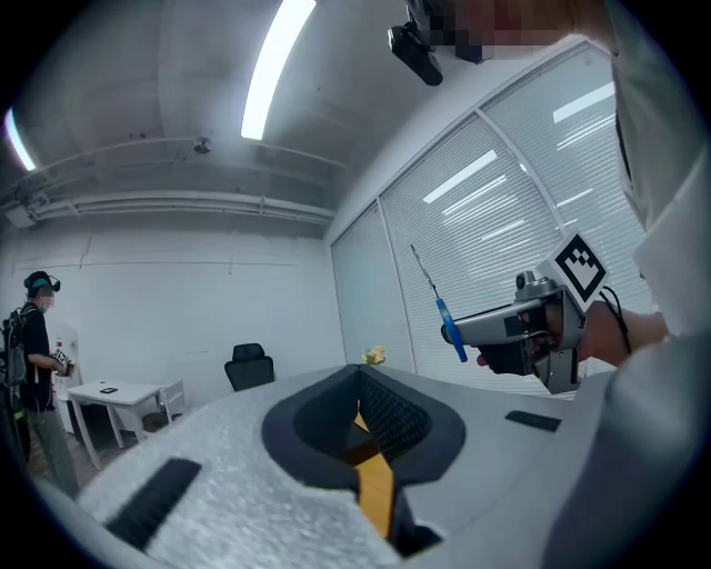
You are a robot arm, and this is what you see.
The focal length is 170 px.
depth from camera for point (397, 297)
141.4 centimetres
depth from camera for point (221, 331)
162.8 centimetres
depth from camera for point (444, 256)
105.3 centimetres
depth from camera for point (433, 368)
108.9 centimetres
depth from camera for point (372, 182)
167.8 centimetres
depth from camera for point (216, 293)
169.4 centimetres
